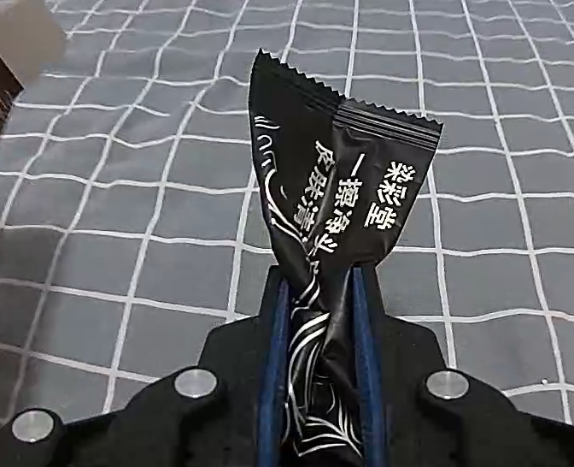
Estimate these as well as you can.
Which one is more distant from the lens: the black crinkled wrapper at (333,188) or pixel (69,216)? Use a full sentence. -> Measured from the camera, the farther of the black crinkled wrapper at (333,188) and pixel (69,216) is pixel (69,216).
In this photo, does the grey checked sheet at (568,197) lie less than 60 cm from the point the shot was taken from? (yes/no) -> Yes
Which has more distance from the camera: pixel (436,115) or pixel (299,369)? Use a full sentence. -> Ranking pixel (299,369) and pixel (436,115) by depth, the farther comes out as pixel (436,115).
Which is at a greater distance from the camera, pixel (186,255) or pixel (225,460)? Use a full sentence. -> When pixel (186,255) and pixel (225,460) are compared by camera distance, the farther is pixel (186,255).
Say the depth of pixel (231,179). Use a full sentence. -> In camera coordinates, pixel (231,179) has a depth of 29.3 cm.
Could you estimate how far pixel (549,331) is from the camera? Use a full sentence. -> The depth at pixel (549,331) is 22.2 cm.
